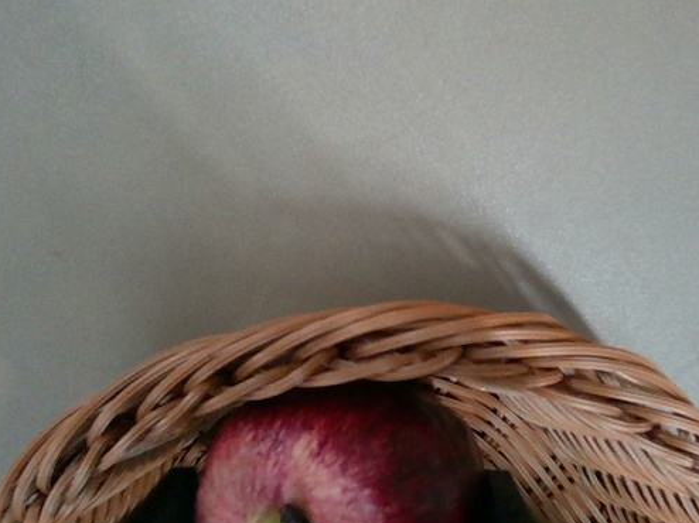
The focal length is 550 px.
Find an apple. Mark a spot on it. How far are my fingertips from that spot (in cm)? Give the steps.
Where the fingertips would meet: at (340, 507), depth ≈ 16.4 cm
Apple: at (328, 506), depth ≈ 11.9 cm
Ahead = object depth - fingertip depth = 11.9 - 16.4 = -4.5 cm
Right of the fingertips ≈ 0.0 cm
Down from the fingertips ≈ -1.7 cm
Total distance = √(ahead² + right² + down²) = √((-4.5)² + 0.0² + (-1.7)²) = 4.8 cm
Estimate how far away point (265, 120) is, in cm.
16.9
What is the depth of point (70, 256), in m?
0.179
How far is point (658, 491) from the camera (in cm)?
16.9
